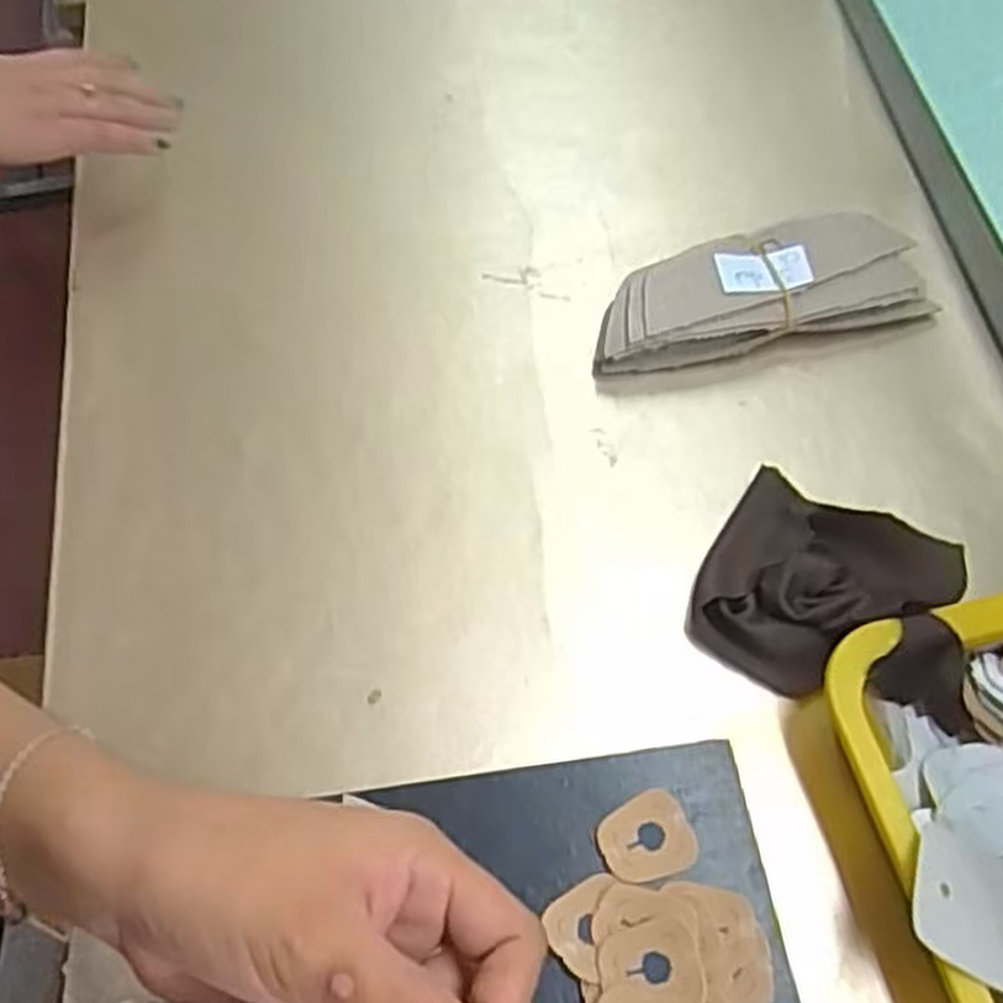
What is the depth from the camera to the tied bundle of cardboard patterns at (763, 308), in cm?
54.6
